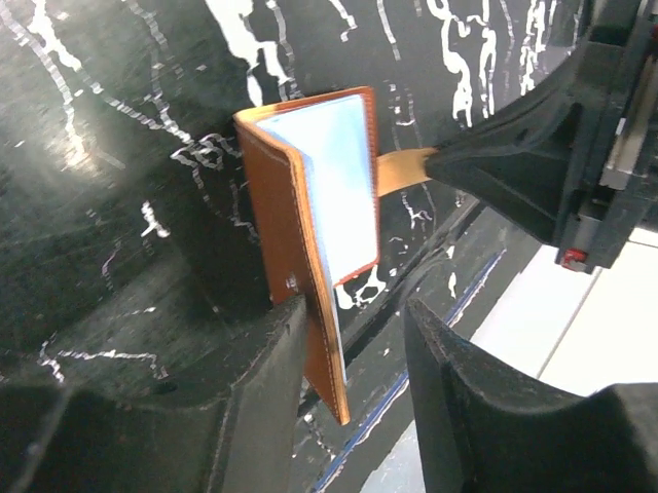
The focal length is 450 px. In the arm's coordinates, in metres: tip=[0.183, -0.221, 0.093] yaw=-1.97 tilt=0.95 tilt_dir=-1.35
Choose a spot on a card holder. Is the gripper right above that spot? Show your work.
Card holder: pixel (327, 156)
Going straight down, the gripper lands at: (222, 245)
Offset right in the image: about 0.053 m
Offset up in the image: about 0.034 m
Image right, in the arm's axes = (cos(yaw), sin(yaw)) = (cos(-1.97), sin(-1.97)) = (-0.389, -0.921)
Image up, in the arm's axes = (-sin(yaw), cos(yaw)) = (0.921, -0.389)
Move = offset right * image right + offset up * image up = 0.053 * (-0.389, -0.921) + 0.034 * (0.921, -0.389) = (0.011, -0.062) m
Target = tip + move = (0.183, -0.221) + (0.011, -0.062) = (0.194, -0.283) m
Length of the move = sqrt(0.011^2 + (-0.062)^2) = 0.063 m
Lined up (within 0.02 m)? 0.063 >= 0.02, so no
